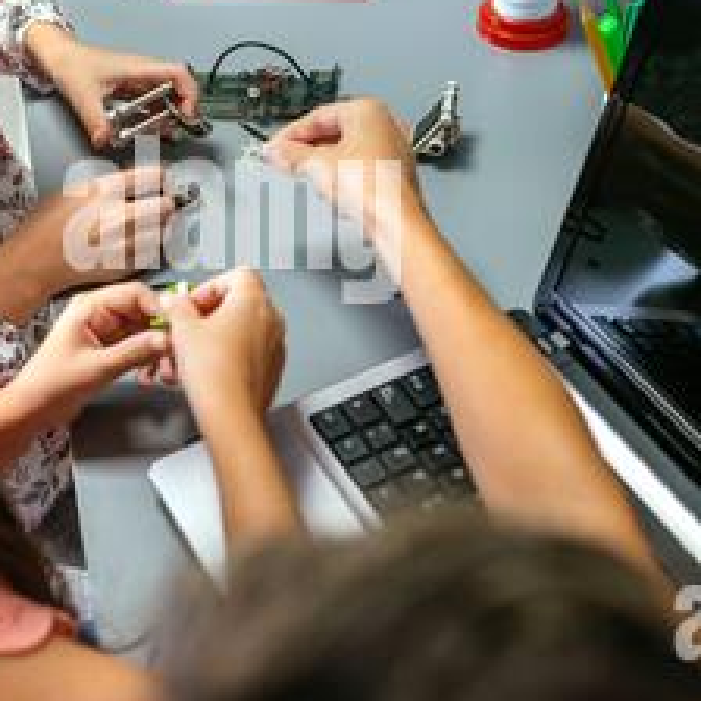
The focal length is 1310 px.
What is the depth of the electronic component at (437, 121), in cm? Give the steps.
Opposite edges: (447, 83), (447, 158)
Physical span ~ 5.5 cm
Span in pixels = 158 - 83 = 75 px
Distance from the camera = focal length * physical span / span in pixels = 1310 * 5.5 / 75 = 96.1 cm
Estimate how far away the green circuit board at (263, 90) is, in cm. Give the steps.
Opposite edges: (201, 88), (338, 96)
Physical span ~ 10.7 cm
Span in pixels = sqrt((338 - 201)**2 + (96 - 88)**2) = 137 px
Distance from the camera = focal length * physical span / span in pixels = 1310 * 10.7 / 137 = 102.3 cm
